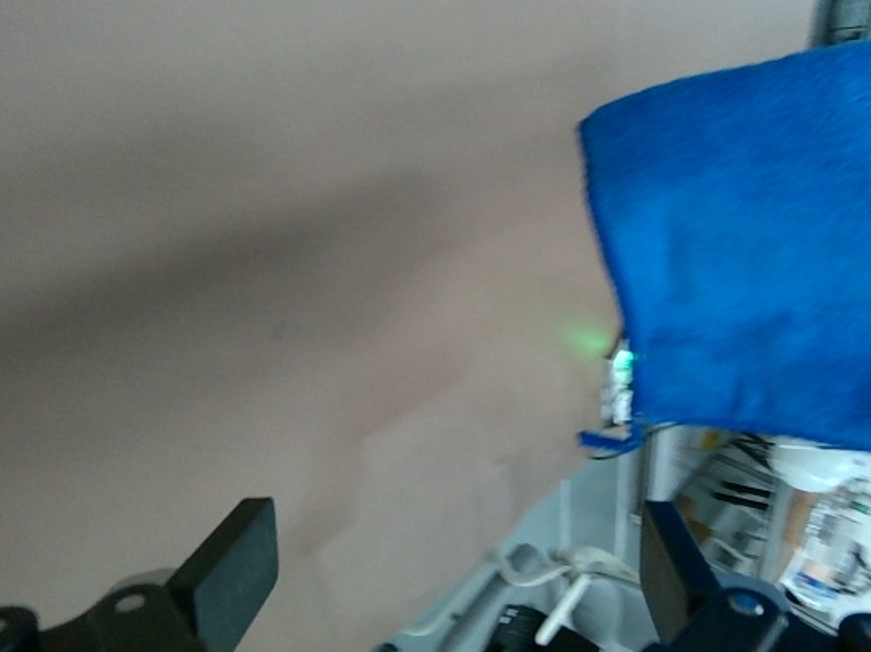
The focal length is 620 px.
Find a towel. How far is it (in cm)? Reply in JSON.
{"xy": [799, 208], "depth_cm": 24.5}
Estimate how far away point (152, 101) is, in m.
0.460
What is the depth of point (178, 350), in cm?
52.7
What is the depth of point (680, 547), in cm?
12.7
